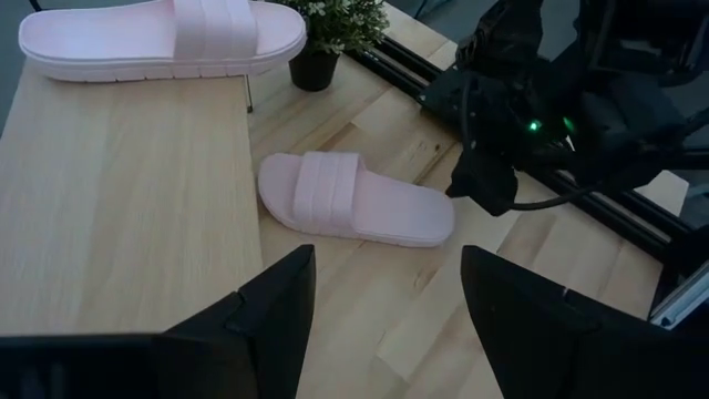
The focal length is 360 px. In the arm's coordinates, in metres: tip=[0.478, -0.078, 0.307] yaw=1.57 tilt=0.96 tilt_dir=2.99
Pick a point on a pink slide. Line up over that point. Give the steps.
Pink slide: at (326, 197)
Where the gripper would land: (321, 365)
Offset right in the picture: about 0.004 m
Offset up in the picture: about 0.193 m
Picture right, in the arm's axes = (cos(yaw), sin(yaw)) = (cos(1.57), sin(1.57)) = (0.001, 1.000)
Picture up, in the arm's axes = (-sin(yaw), cos(yaw)) = (-1.000, 0.001)
Move = offset right * picture right + offset up * picture up = 0.004 * (0.001, 1.000) + 0.193 * (-1.000, 0.001) = (-0.193, 0.004) m
Target = tip + move = (0.478, -0.078) + (-0.193, 0.004) = (0.285, -0.074) m
Distance to move = sqrt((-0.193)^2 + 0.004^2) = 0.193 m
Lined up to begin with (within 0.02 m)? 0.193 >= 0.02, so no
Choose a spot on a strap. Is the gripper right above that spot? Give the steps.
Strap: at (328, 167)
Where the gripper would land: (321, 365)
Offset right in the picture: about 0.004 m
Offset up in the picture: about 0.232 m
Picture right, in the arm's axes = (cos(yaw), sin(yaw)) = (cos(1.57), sin(1.57)) = (0.001, 1.000)
Picture up, in the arm's axes = (-sin(yaw), cos(yaw)) = (-1.000, 0.001)
Move = offset right * picture right + offset up * picture up = 0.004 * (0.001, 1.000) + 0.232 * (-1.000, 0.001) = (-0.232, 0.004) m
Target = tip + move = (0.478, -0.078) + (-0.232, 0.004) = (0.246, -0.074) m
Distance to move = sqrt((-0.232)^2 + 0.004^2) = 0.232 m
Lined up (within 0.02 m)? 0.232 >= 0.02, so no
